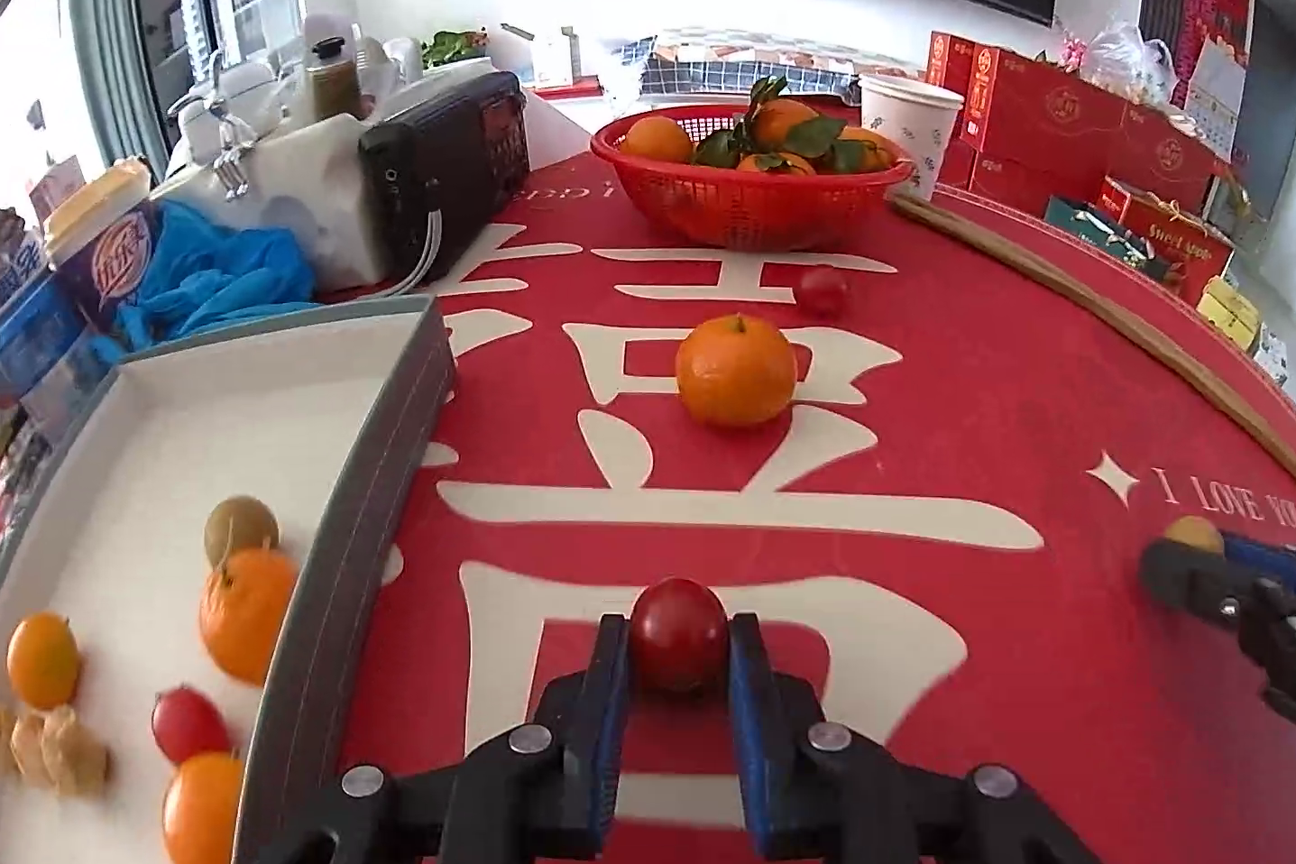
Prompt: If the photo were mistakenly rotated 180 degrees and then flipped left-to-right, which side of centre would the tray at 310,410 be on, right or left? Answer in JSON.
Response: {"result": "left"}

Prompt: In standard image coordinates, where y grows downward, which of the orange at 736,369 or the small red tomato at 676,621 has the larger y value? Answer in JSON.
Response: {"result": "the small red tomato"}

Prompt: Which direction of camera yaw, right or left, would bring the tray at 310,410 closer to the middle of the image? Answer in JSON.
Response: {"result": "left"}

